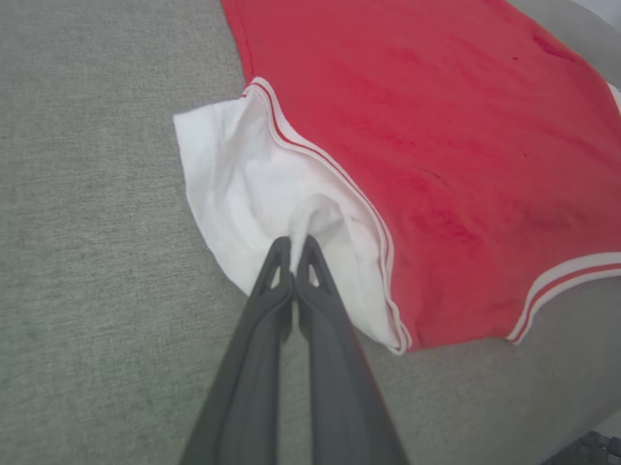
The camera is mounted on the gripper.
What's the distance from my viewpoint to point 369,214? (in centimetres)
Roughly 16 centimetres.
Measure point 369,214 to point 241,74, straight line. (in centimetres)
12 centimetres
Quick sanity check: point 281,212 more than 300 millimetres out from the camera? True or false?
false
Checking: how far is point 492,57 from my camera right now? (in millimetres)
It's about 284 millimetres away.
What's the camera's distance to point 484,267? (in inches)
7 inches, roughly.
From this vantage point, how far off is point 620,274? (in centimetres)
Estimated at 21 centimetres.
